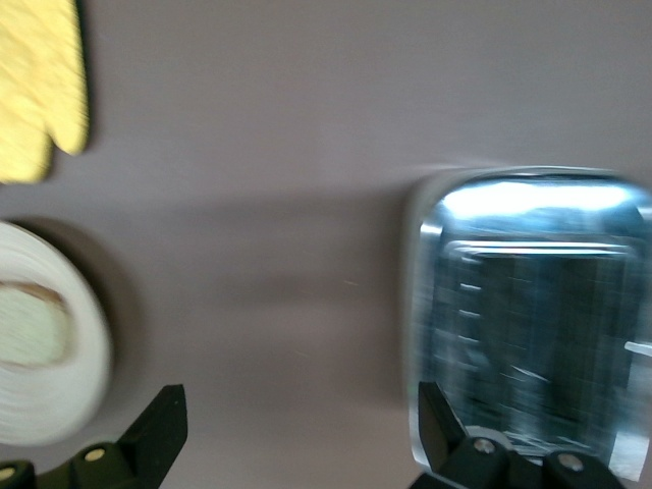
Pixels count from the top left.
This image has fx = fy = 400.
* **distance camera to pixel <107, 207> (inches):** 20
* **real distance the plate located at <61, 409> to the toast located at <30, 327> (inches):** 5
* **the toaster located at <530, 306> to pixel <440, 46> straight line (inches):** 11
* **the plate located at <61, 409> camera range (inches):** 21
* **3D distance between pixel <148, 333> and pixel <137, 99> (inches):** 12
* **the toast located at <30, 327> depth (from camera) (inches):** 20
* **camera proximity pixel <413, 332> vs pixel <137, 99>:** pixel <413, 332>
